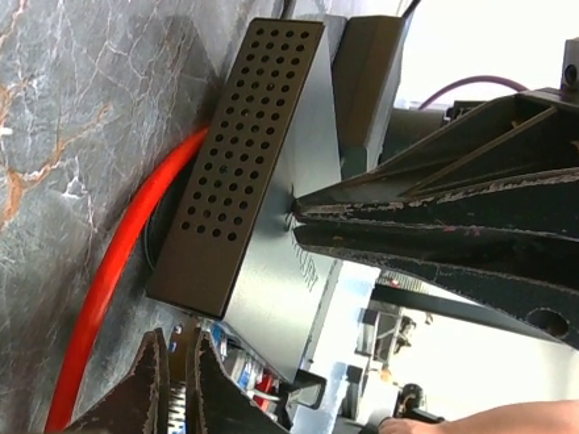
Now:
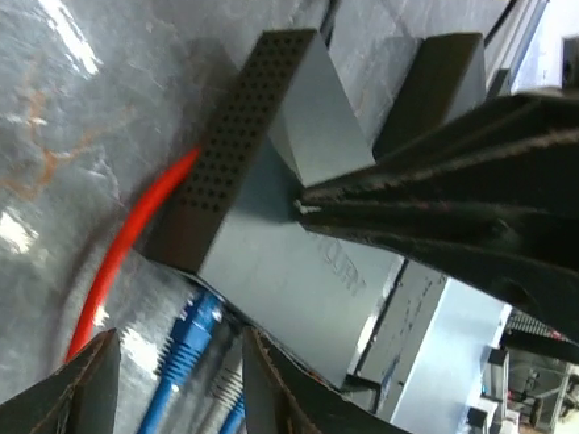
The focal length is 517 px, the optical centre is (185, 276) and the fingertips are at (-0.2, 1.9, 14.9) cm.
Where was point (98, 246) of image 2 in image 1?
[71, 288]
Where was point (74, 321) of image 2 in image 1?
[49, 389]
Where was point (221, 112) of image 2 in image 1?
[216, 113]
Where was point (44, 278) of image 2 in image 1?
[10, 344]
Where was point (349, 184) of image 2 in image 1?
[358, 201]
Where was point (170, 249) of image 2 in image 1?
[176, 285]
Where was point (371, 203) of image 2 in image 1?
[386, 223]
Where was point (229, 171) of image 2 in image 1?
[241, 191]
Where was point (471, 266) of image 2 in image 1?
[504, 293]
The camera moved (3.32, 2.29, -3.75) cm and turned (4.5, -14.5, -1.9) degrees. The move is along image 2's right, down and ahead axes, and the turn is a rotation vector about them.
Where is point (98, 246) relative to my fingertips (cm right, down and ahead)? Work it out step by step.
Same point in image 1: (71, 288)
Lens distortion: small
Corrected for the turn = (71, 288) rotated by (-4.5, 14.5, 1.9) degrees = (202, 327)
Disparity in x = 202 - 98 = 104 px
Pixels from centre = 202 - 185 = 17 px
Depth = (focal length * move right - pixels from centre * move ahead) / disparity = (517 * 3.32 - 17 * (-3.75)) / 104 = (1716.44 - (-63.75)) / 104 = 1780.19 / 104 = 17.1 cm
Right of the camera = (x - centre x) * depth / focal length = (98 - 185) * 17.1 / 517 = -2.9 cm
Down from the camera = (y - centre y) * depth / focal length = (246 - 276) * 17.1 / 517 = -1.0 cm
Offset = (right, down, depth) - fingertips = (-2.9, -1.0, 17.1) - (-0.2, 1.9, 14.9) = (-2.7, -2.9, 2.2) cm
Is that point where the fingertips would close? no
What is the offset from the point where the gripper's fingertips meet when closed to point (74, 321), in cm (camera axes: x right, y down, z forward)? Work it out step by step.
Same point in image 1: (49, 389)
Lens distortion: small
Corrected for the turn = (49, 389) rotated by (-4.5, 14.5, 1.9) degrees = (177, 425)
Disparity in y = 425 - 321 = 104 px
Pixels from centre = 425 - 276 = 149 px
Depth = (focal length * move down - pixels from centre * move ahead) / disparity = (517 * 2.29 - 149 * (-3.75)) / 104 = (1183.93 - (-558.75)) / 104 = 1742.68 / 104 = 16.8 cm
Right of the camera = (x - centre x) * depth / focal length = (74 - 185) * 16.8 / 517 = -3.6 cm
Down from the camera = (y - centre y) * depth / focal length = (321 - 276) * 16.8 / 517 = 1.5 cm
Offset = (right, down, depth) - fingertips = (-3.6, 1.5, 16.8) - (-0.2, 1.9, 14.9) = (-3.4, -0.4, 1.9) cm
Is that point where the fingertips would close? maybe
